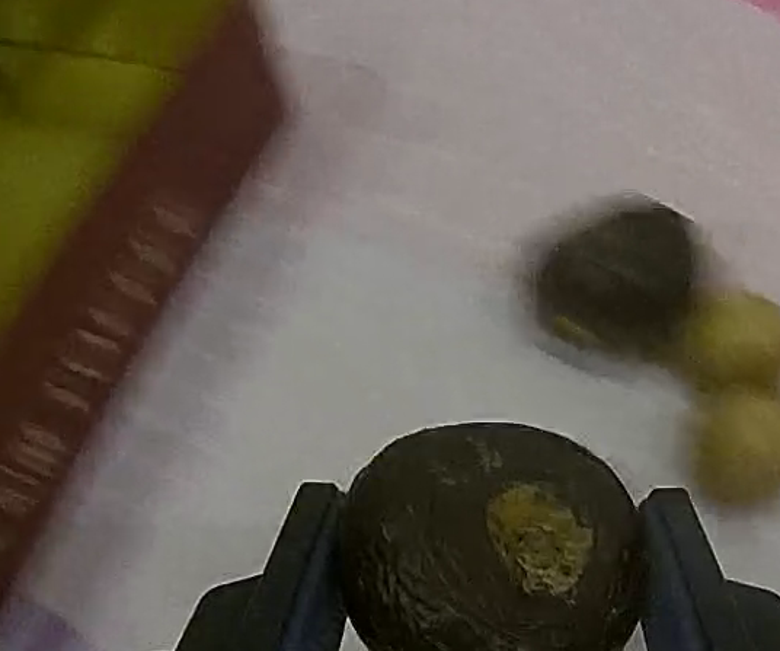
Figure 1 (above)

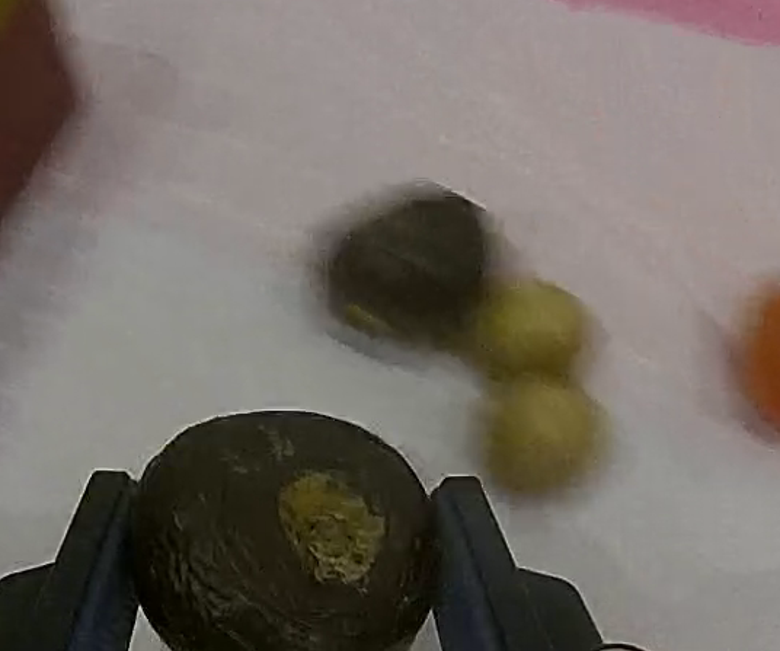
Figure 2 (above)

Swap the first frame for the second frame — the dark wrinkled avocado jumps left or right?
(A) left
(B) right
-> A
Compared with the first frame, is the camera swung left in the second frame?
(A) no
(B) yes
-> A
